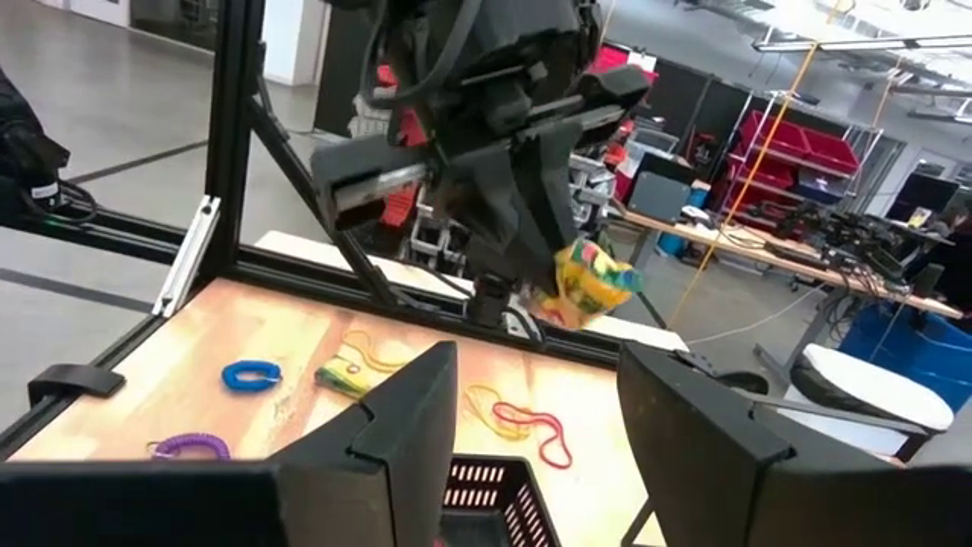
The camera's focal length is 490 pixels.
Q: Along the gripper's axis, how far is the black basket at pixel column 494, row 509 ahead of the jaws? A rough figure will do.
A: 0.23 meters.
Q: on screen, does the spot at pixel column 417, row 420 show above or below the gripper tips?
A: Below.
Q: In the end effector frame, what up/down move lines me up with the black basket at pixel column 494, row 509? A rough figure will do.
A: Down 0.28 meters.
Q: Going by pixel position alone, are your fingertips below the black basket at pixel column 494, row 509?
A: No.
